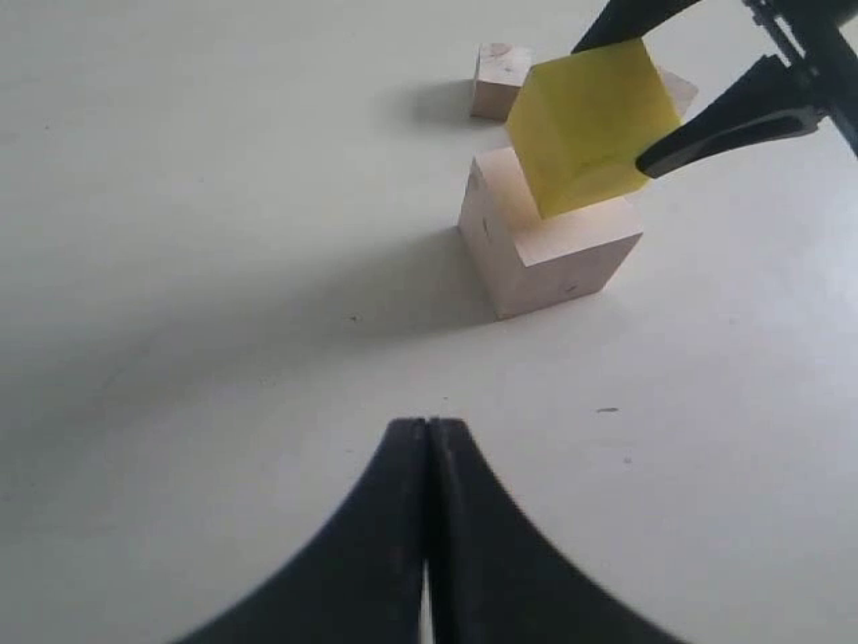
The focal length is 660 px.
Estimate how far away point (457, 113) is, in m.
0.515
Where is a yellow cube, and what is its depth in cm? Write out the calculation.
Position in the image: (591, 108)
Edges: (514, 151), (671, 99)
Span in pixels = √((671 − 514)² + (151 − 99)²) = 165 px
Real span ≈ 7.9 cm
Depth = focal length × real span ÷ span in pixels = 660 × 7.9 ÷ 165 = 31.6 cm
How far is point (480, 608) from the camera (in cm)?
6.4
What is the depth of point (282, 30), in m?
0.537
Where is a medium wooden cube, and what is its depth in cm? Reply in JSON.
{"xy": [534, 262], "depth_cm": 36.7}
